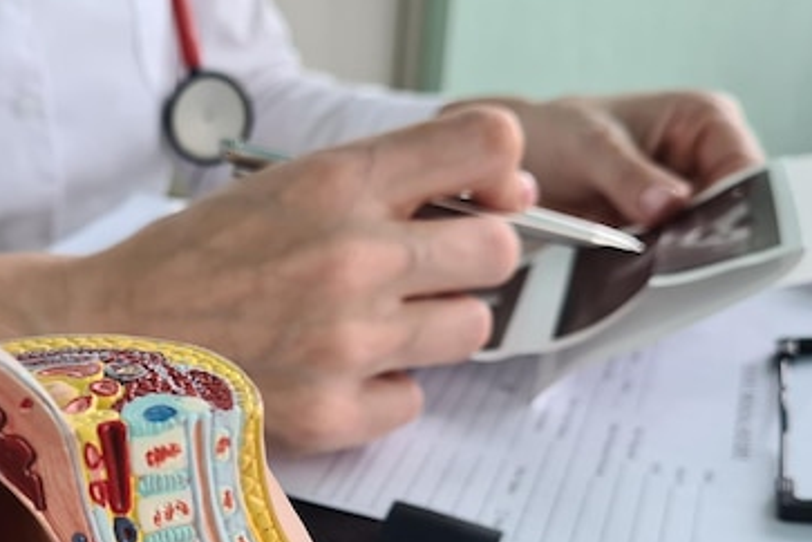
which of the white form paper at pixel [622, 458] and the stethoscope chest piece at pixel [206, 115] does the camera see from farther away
stethoscope chest piece

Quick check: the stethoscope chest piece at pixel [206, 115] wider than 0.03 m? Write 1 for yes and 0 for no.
1

